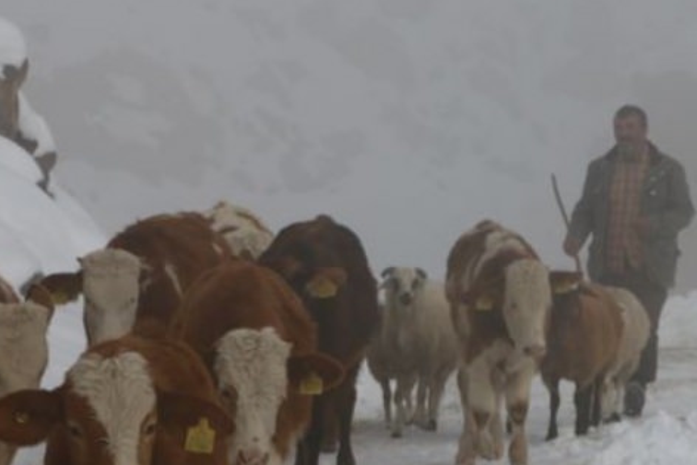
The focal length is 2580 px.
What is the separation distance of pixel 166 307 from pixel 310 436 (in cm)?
131

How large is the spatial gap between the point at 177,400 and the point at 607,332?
50.5 ft

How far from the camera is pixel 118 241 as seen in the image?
18206 millimetres

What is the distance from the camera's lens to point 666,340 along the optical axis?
5196cm

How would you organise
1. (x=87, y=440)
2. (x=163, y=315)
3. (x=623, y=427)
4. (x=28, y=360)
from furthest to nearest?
1. (x=623, y=427)
2. (x=163, y=315)
3. (x=28, y=360)
4. (x=87, y=440)

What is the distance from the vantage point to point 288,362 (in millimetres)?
12214

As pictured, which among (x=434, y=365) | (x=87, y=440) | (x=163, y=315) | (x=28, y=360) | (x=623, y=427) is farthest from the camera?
(x=434, y=365)

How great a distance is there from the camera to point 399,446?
23.4 meters

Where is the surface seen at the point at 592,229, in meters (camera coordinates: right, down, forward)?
(2.55, -0.03, 26.89)

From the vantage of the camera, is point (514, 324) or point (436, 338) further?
point (436, 338)

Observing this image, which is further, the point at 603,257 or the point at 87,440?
the point at 603,257

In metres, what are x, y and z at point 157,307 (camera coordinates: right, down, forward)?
(-1.26, 0.50, 17.02)

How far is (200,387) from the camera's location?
407 inches

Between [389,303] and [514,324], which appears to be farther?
[389,303]

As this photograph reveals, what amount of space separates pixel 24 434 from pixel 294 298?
17.0ft

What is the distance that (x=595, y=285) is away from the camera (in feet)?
83.6

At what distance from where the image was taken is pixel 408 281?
2647 cm

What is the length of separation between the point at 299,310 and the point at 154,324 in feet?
3.79

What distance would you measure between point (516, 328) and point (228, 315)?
290 inches

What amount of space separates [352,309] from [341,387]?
62 cm

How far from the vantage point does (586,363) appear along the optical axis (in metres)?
23.5

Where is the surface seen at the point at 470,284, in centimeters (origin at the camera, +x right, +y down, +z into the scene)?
(102, 43, 2162)

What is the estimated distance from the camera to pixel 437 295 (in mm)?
27498
